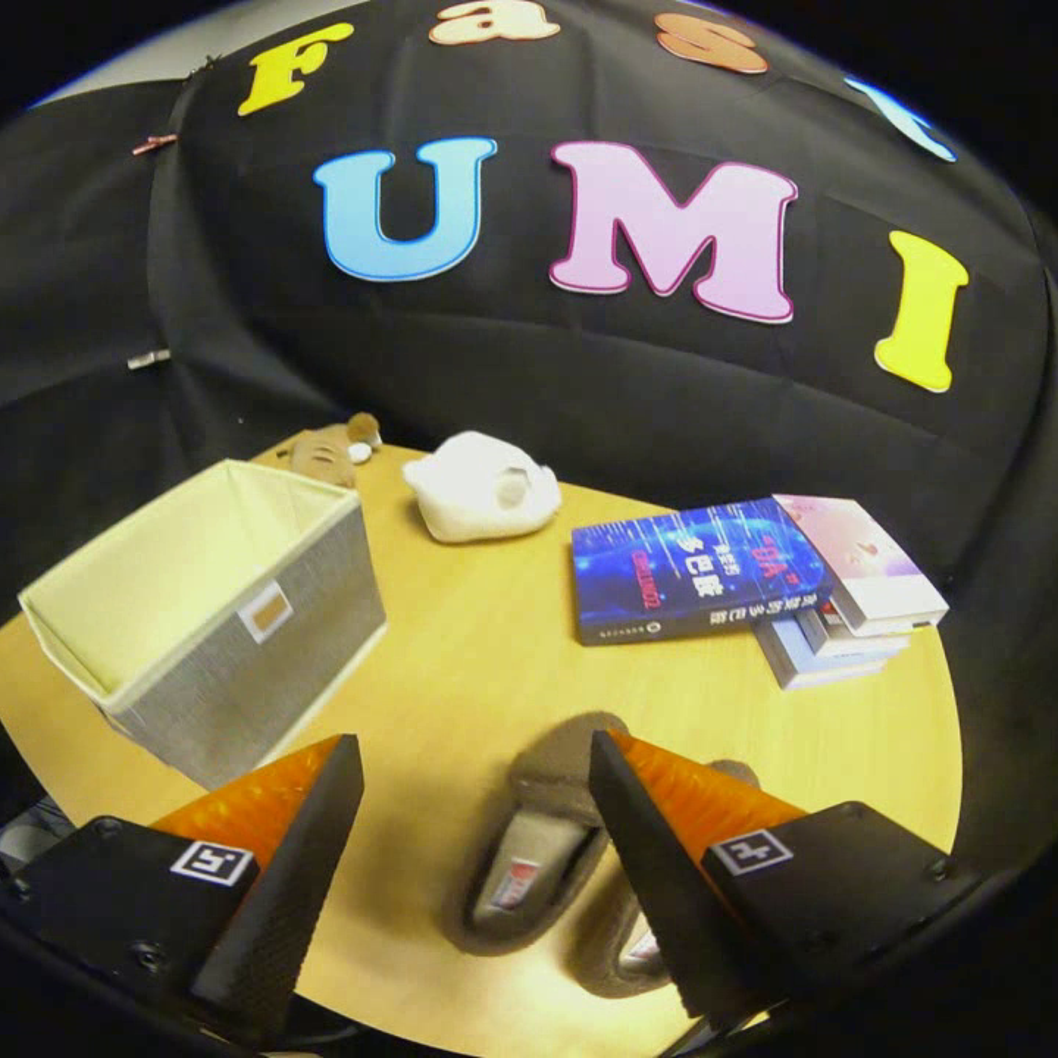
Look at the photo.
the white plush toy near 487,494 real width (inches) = 6
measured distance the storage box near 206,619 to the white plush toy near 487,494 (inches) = 14
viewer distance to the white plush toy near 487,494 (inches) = 21
